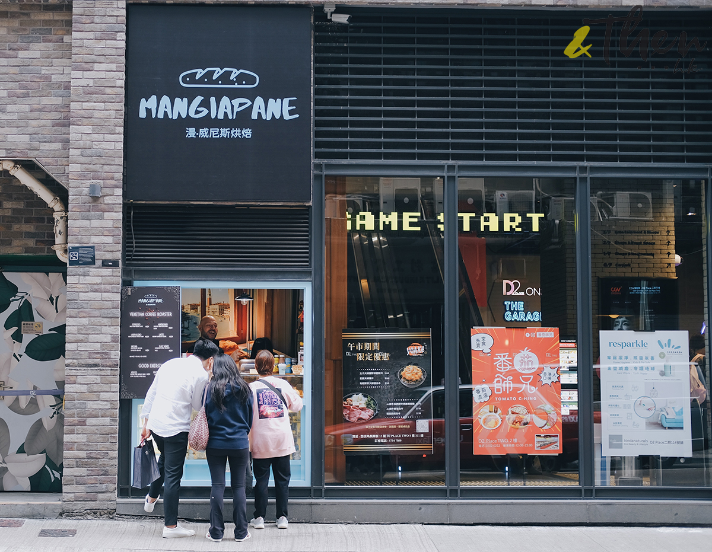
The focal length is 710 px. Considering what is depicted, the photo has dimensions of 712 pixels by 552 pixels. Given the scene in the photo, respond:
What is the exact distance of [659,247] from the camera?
770cm

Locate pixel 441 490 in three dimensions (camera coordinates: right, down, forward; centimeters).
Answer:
(89, 222, 735)

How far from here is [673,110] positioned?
25.4 ft

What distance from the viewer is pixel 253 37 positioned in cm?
747

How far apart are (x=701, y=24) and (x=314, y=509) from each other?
264 inches

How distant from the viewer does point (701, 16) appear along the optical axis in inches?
309

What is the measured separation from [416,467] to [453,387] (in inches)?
36.1

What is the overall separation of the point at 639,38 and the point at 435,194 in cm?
285

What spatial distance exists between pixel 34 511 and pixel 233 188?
12.6 feet

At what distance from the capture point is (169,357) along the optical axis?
23.8 ft

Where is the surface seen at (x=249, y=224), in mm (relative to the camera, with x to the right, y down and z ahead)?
(-1125, -545, 7500)

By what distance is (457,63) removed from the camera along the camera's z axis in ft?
25.3

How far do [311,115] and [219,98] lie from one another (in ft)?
3.19

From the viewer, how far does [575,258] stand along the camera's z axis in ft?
25.0

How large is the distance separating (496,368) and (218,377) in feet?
9.70

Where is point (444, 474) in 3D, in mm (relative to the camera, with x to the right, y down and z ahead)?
(921, 2064, 7371)

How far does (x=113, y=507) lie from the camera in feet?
23.3

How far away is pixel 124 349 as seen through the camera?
7.26 meters
